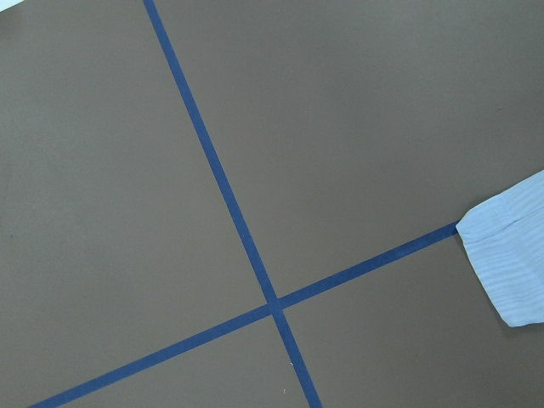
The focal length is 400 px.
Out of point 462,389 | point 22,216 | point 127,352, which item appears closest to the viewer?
point 462,389

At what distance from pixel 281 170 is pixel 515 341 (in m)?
0.244

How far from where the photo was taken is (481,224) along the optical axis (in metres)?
0.333

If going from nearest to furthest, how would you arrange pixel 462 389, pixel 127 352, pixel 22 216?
pixel 462 389 → pixel 127 352 → pixel 22 216

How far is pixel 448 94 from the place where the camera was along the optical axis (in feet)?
1.182

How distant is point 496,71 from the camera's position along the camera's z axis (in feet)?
1.179

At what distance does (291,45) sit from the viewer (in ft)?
1.252

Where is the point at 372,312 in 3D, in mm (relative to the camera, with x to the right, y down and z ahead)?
(86, 91, 338)

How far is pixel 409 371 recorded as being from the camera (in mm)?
329

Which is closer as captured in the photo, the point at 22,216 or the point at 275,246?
the point at 275,246

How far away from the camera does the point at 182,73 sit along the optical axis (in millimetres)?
387

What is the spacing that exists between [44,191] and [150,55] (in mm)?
169

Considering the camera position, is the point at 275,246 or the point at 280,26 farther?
the point at 280,26

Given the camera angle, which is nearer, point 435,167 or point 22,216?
point 435,167

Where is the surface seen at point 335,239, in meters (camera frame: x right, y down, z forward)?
(0.056, 0.029, 0.350)

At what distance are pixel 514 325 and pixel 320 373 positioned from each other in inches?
6.44

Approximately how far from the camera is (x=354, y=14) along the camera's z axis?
1.248 feet

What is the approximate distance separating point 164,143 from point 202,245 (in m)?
0.105

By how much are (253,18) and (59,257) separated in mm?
296

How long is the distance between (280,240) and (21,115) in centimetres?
29.0

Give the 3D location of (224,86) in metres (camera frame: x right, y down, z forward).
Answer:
(-0.046, -0.116, 0.381)

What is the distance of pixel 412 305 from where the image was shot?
33.6 cm

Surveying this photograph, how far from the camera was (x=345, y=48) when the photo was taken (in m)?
0.376
